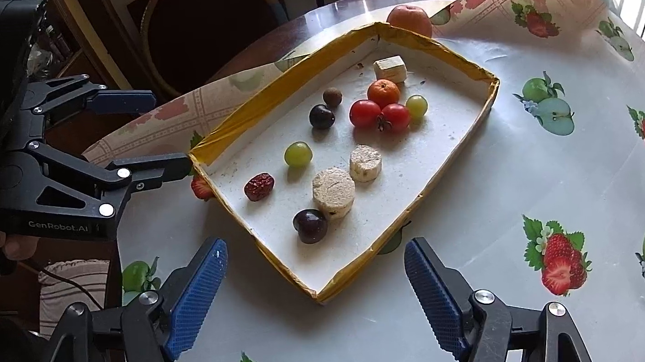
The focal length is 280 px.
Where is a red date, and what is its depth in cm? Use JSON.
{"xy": [259, 187], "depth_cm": 25.1}
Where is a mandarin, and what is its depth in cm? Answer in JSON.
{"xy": [383, 92], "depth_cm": 28.6}
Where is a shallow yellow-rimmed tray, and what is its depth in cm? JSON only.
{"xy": [429, 155], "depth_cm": 25.8}
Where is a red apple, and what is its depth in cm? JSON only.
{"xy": [408, 19], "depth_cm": 32.7}
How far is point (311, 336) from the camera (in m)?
0.182
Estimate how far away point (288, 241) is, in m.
0.231
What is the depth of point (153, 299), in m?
0.068
